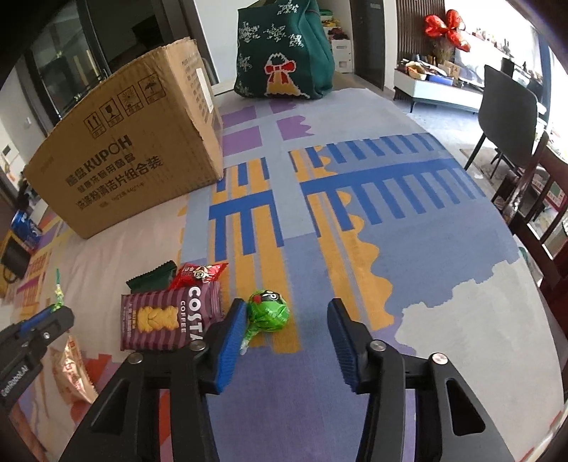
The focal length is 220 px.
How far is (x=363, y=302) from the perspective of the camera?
12.9cm

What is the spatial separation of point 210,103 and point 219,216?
0.465 feet

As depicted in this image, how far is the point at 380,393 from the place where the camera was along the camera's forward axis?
50 mm

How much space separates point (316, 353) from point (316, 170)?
15.8cm

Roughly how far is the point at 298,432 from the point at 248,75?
43.4 centimetres

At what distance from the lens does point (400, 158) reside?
195mm

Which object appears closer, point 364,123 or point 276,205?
point 276,205

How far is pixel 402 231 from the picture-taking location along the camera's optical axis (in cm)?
15.1

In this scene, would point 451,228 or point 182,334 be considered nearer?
point 182,334

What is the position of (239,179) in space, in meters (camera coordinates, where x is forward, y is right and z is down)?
(0.209, -0.047, -0.065)

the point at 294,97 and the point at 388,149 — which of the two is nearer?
the point at 388,149

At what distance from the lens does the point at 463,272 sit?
12.4 cm

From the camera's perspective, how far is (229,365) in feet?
0.252

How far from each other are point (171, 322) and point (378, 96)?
41.8cm

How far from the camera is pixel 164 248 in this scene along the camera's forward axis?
17.7cm

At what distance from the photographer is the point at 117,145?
0.135 meters

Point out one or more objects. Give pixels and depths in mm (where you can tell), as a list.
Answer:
- purple Costa cookie pack (167,318): 120 mm
- green knitted bag (284,50)
- red candy packet (201,273): 139 mm
- colourful patterned cloth (355,220): 162 mm

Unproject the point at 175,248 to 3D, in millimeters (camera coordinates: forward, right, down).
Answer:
(175, -98, 4)
